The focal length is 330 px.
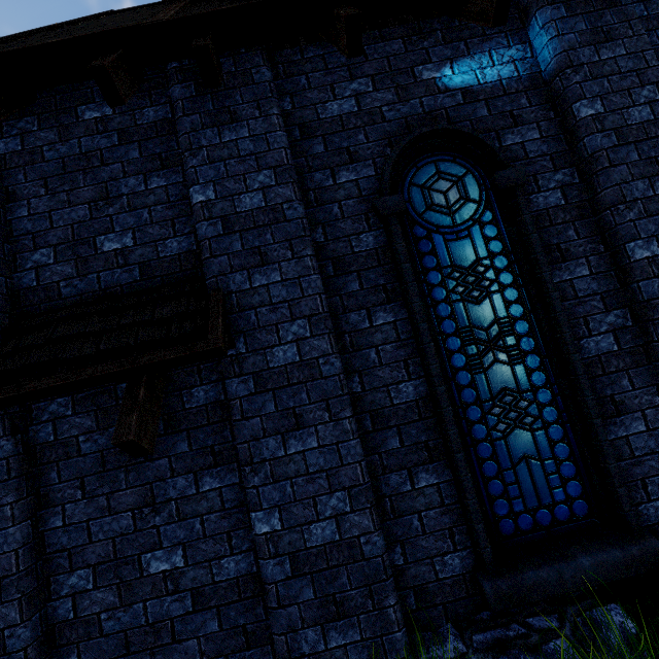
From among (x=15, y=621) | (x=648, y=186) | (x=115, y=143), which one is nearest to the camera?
(x=15, y=621)

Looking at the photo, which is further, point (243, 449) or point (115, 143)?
point (115, 143)

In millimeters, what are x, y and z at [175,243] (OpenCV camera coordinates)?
(-1529, -854, 3273)

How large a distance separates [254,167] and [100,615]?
4187mm

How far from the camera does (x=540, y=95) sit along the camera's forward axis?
3.49 meters

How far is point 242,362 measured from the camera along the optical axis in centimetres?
289

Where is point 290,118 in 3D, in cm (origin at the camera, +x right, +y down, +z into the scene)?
(-41, -222, 347)

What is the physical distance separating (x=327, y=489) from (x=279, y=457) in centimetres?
48

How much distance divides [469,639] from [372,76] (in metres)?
5.31

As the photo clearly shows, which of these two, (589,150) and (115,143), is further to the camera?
(115,143)

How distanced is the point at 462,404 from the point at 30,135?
5171 millimetres

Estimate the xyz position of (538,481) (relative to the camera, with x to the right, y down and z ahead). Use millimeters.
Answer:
(1875, 1366, 2963)

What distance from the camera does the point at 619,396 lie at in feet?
9.97

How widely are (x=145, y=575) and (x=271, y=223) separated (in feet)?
10.8

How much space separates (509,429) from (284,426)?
2.05m

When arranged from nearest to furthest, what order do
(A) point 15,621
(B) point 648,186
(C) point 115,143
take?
(A) point 15,621
(B) point 648,186
(C) point 115,143

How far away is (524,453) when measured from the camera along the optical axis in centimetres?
300

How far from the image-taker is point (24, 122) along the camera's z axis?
3477mm

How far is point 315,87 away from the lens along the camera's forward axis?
3.52m

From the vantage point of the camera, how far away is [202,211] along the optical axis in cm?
310

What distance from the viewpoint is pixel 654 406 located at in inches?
119

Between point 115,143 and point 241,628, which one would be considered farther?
point 115,143

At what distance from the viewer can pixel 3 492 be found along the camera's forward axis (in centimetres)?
275
